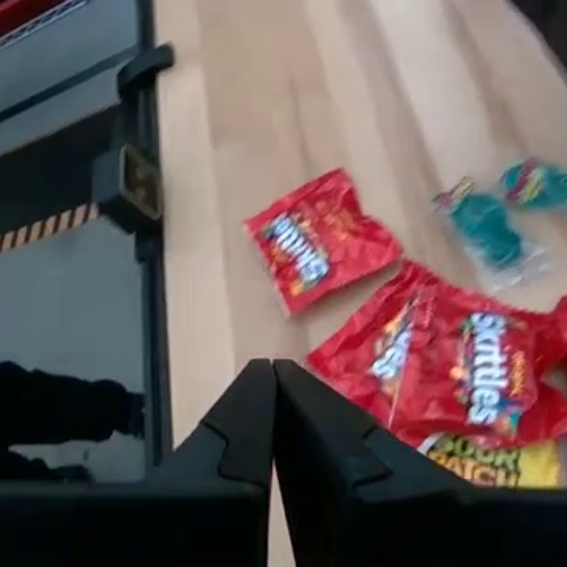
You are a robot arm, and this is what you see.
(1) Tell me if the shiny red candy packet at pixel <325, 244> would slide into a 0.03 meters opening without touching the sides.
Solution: no
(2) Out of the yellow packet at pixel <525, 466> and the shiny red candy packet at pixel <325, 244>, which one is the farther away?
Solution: shiny red candy packet
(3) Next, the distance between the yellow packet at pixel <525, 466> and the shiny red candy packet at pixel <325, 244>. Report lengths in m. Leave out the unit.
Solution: 0.148
